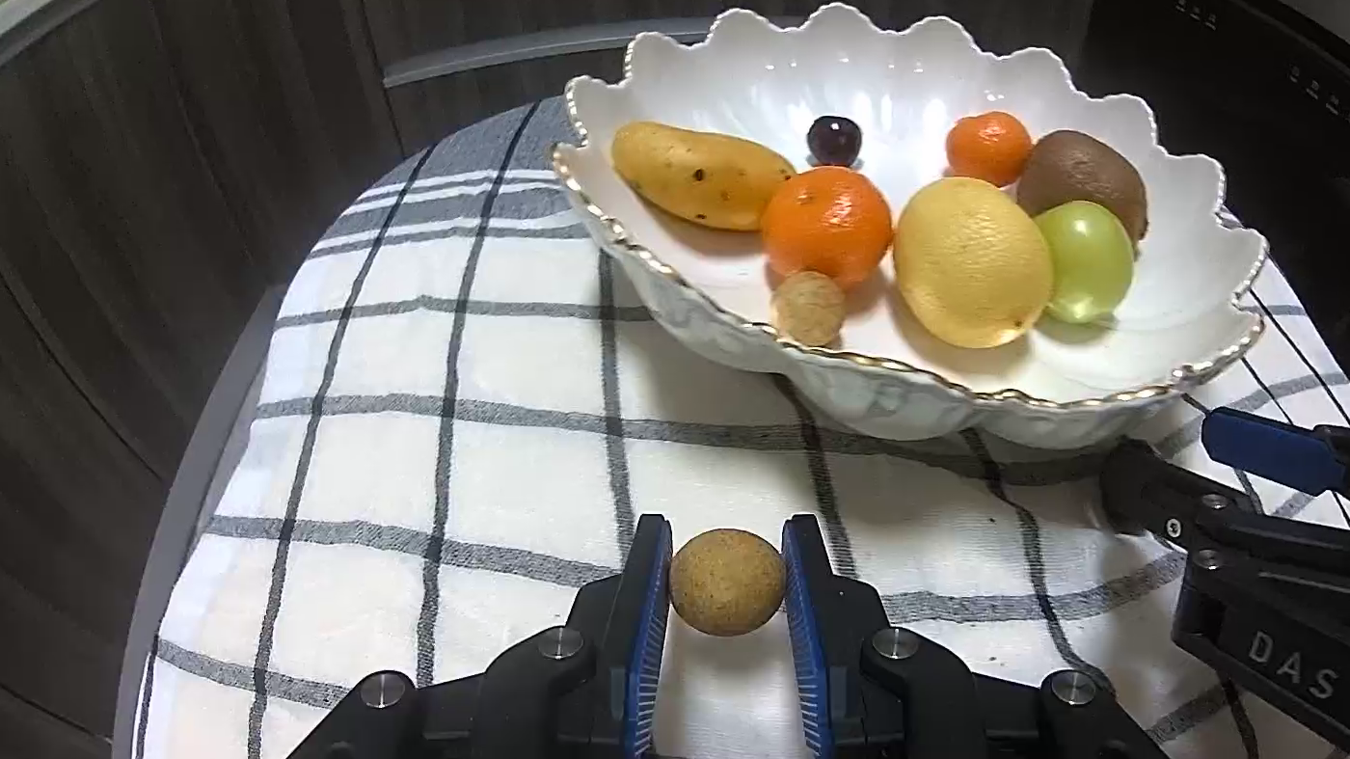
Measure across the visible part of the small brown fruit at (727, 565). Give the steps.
Physical size ≈ 2.1 cm
Opposite edges: (727, 528), (727, 636)
Size in the image = 636 - 528 = 108 px
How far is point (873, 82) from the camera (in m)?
0.295
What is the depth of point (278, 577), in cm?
14.4
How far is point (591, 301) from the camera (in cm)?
22.7
